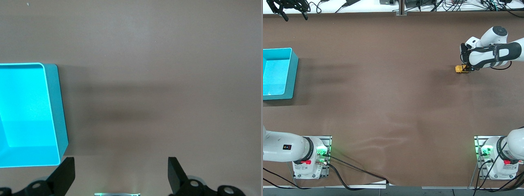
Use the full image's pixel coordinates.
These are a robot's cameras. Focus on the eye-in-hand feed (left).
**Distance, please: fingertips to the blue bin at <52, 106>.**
361 mm away.

